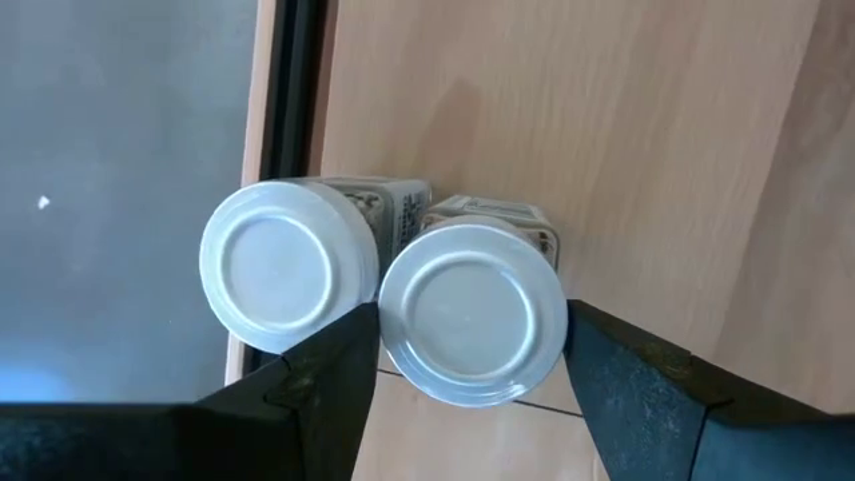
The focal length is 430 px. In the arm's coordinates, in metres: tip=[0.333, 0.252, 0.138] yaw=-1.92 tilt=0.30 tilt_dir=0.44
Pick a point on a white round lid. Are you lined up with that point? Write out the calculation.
White round lid: pixel (473, 302)
Spot straight below the gripper: (470, 319)
Offset right in the image ≈ 0.001 m
Offset up in the image ≈ 0.006 m
Image right, in the arm's axes = (cos(yaw), sin(yaw)) = (cos(-1.92), sin(-1.92)) = (-0.342, -0.940)
Image up, in the arm's axes = (-sin(yaw), cos(yaw)) = (0.940, -0.342)
Move = offset right × image right + offset up × image up = 0.001 × (-0.342, -0.940) + 0.006 × (0.940, -0.342) = (0.005, -0.003) m
Target = tip + move = (0.333, 0.252) + (0.005, -0.003) = (0.338, 0.249) m
Distance to move = √(0.005² + (-0.003)²) = 0.006 m
Lined up (within 0.02 m)? 0.006 < 0.02, so yes
